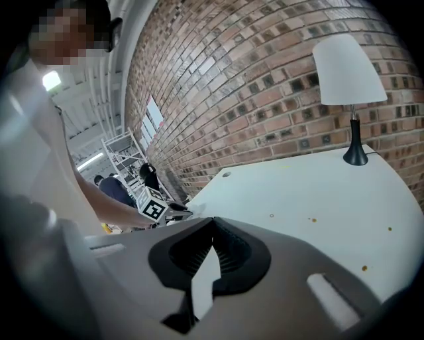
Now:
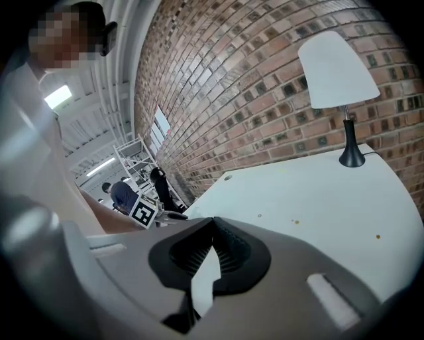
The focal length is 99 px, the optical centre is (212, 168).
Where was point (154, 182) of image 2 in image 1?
[143, 179]
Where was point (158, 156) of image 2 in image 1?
[148, 151]
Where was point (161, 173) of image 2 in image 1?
[151, 169]
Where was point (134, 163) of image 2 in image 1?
[123, 159]
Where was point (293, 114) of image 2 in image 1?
[299, 110]
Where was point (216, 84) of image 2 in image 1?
[219, 73]
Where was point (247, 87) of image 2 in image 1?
[253, 78]
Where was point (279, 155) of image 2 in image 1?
[282, 151]
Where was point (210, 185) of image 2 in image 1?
[205, 182]
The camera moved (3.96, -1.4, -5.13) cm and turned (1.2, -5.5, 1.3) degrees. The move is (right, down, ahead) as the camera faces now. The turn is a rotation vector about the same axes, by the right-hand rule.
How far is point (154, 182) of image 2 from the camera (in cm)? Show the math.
Match in image 1: (143, 179)
Lens distortion: too large to triangulate
Depth ~ 111.2 cm
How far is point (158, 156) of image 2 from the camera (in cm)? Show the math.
Match in image 1: (148, 151)
Lens distortion: too large to triangulate
Depth ~ 171.4 cm
